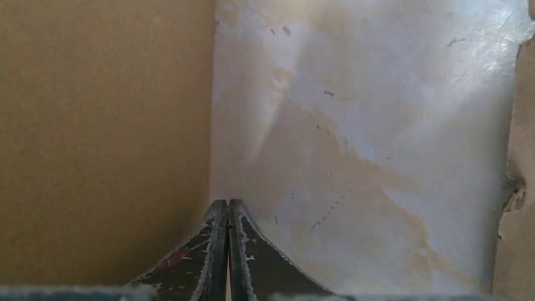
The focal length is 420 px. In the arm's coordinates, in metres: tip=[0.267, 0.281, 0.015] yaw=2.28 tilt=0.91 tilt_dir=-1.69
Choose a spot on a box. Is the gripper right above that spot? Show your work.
Box: at (20, 23)
Where the gripper would land: (229, 209)
Error right in the picture ≈ 0.008 m (measured in the arm's xy plane; from this camera angle, the point appears left of the landing spot)
Error up in the picture ≈ 0.059 m
Picture right, in the arm's axes = (cos(yaw), sin(yaw)) = (cos(2.28), sin(2.28)) = (-0.651, 0.759)
Picture up, in the arm's axes = (-sin(yaw), cos(yaw)) = (-0.759, -0.651)
Move = error right * picture right + error up * picture up = 0.008 * (-0.651, 0.759) + 0.059 * (-0.759, -0.651) = (-0.050, -0.032) m
New position = tip + move = (0.267, 0.281) + (-0.050, -0.032) = (0.217, 0.249) m
Distance to move = sqrt((-0.050)^2 + (-0.032)^2) = 0.059 m
Lined up (within 0.02 m)? 0.059 >= 0.02, so no
